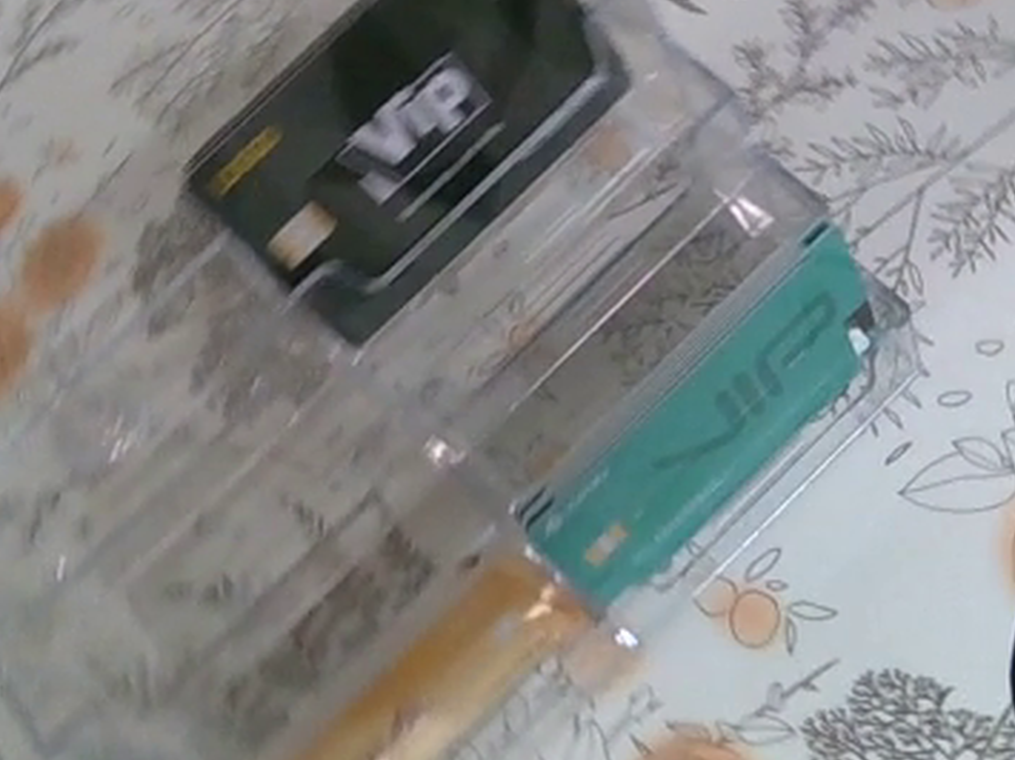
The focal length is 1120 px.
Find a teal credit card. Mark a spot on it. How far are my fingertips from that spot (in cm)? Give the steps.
Where the fingertips would meet: at (468, 626), depth ≈ 9.4 cm
Teal credit card: at (613, 524), depth ≈ 24.4 cm
Forward = object depth − fingertip depth = 24.4 − 9.4 = 15.0 cm
Right of the fingertips ≈ 3.5 cm
Down from the fingertips ≈ 3.3 cm
Straight-line distance = √(forward² + right² + down²) = √(15.0² + 3.5² + 3.3²) = 15.8 cm
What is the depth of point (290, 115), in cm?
22.2
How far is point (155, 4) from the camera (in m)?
0.405
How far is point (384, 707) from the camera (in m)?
0.234
